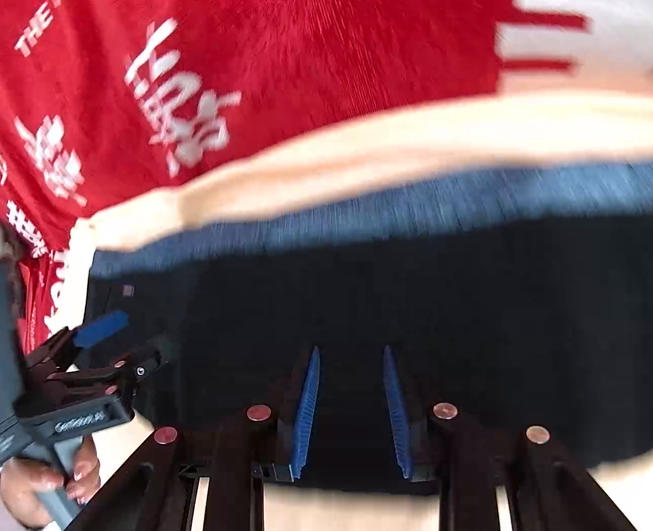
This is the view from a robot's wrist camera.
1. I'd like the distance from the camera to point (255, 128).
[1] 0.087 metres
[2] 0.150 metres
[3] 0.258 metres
3
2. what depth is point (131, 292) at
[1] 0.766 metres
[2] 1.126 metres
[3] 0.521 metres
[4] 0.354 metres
4
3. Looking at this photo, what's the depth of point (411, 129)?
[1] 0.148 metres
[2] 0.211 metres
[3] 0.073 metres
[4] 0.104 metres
2
